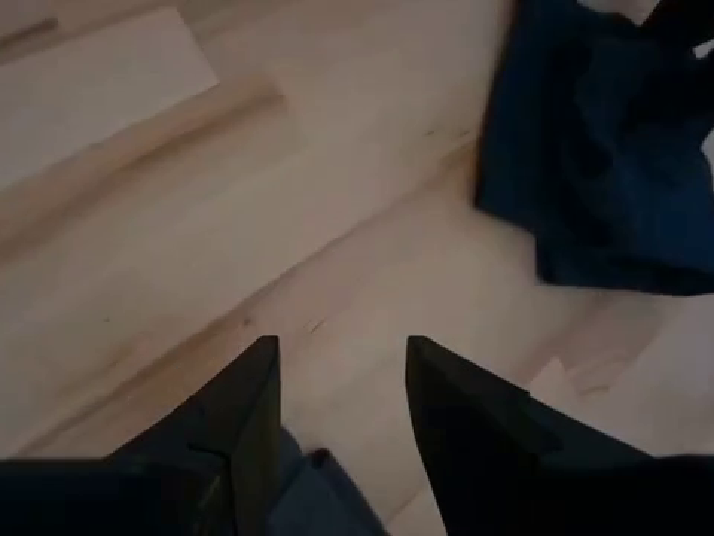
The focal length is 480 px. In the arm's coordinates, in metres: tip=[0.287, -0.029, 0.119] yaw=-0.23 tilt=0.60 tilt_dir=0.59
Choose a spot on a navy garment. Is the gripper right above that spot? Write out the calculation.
Navy garment: pixel (595, 179)
Where the gripper would land: (214, 334)
Offset right in the picture: about 0.220 m
Offset up in the picture: about 0.087 m
Picture right, in the arm's axes = (cos(yaw), sin(yaw)) = (cos(-0.23), sin(-0.23)) = (0.974, -0.228)
Picture up, in the arm's axes = (-sin(yaw), cos(yaw)) = (0.228, 0.974)
Move = offset right * picture right + offset up * picture up = 0.220 * (0.974, -0.228) + 0.087 * (0.228, 0.974) = (0.234, 0.035) m
Goal = tip + move = (0.287, -0.029) + (0.234, 0.035) = (0.521, 0.006) m
Distance to move = sqrt(0.234^2 + 0.035^2) = 0.237 m
Lined up (within 0.02 m)? 0.237 >= 0.02, so no
